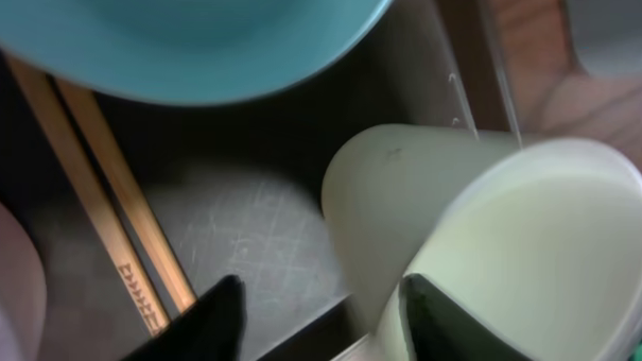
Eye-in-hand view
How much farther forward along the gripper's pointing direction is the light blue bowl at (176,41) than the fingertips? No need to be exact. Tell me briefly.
The light blue bowl at (176,41): 2 inches.
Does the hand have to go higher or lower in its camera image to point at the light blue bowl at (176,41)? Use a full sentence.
Head up to aim at the light blue bowl at (176,41).
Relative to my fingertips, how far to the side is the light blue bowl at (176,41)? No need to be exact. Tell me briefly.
Roughly 2 inches left.
